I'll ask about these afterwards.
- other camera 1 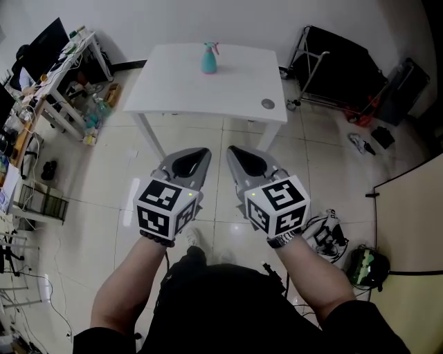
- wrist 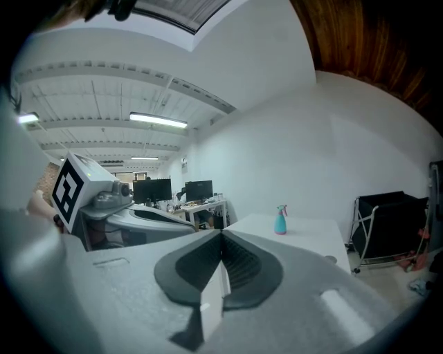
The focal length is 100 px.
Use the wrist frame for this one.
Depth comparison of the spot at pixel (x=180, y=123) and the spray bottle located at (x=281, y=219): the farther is the spot at pixel (x=180, y=123).
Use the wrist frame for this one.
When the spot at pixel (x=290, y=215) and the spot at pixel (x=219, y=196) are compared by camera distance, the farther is the spot at pixel (x=219, y=196).
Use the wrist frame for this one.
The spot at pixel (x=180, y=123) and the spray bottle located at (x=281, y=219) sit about 2.23 m from each other.
